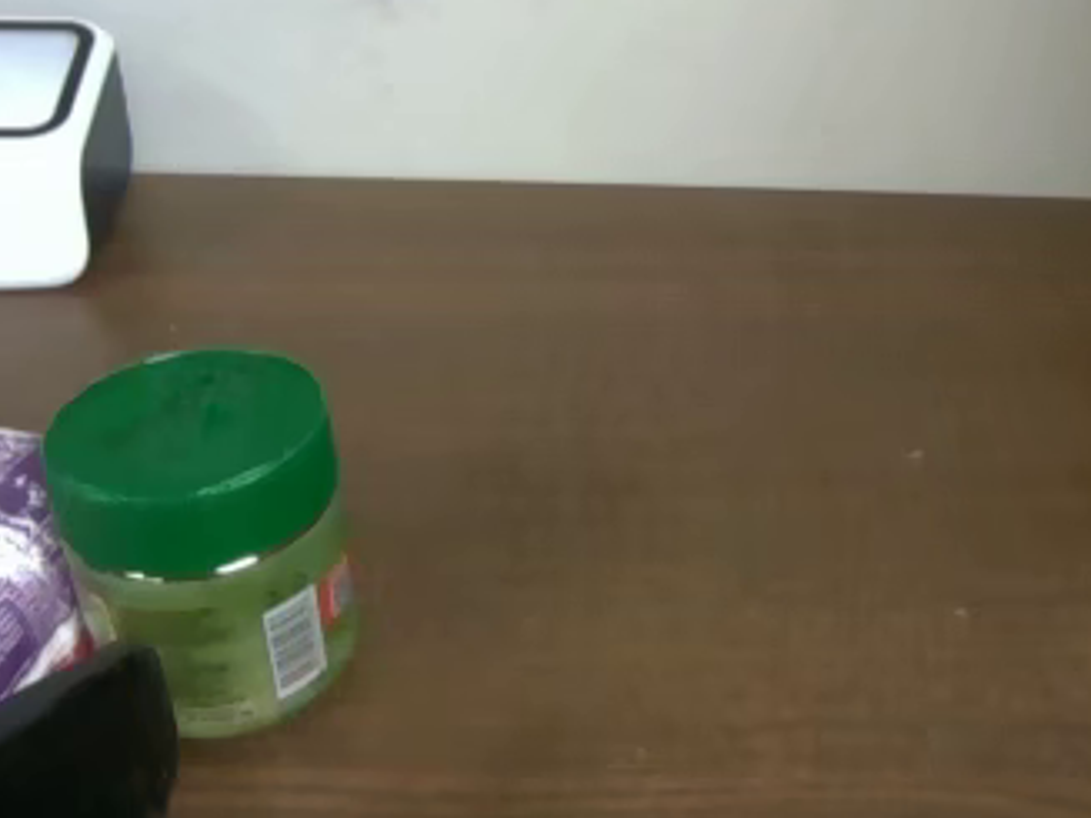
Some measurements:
### From which side should air be blown at the green-capped jar to move it away from the photo's middle, left or right?
right

### Would the centre of the photo get closer to the green-capped jar if the green-capped jar were nudged slightly rightward?
yes

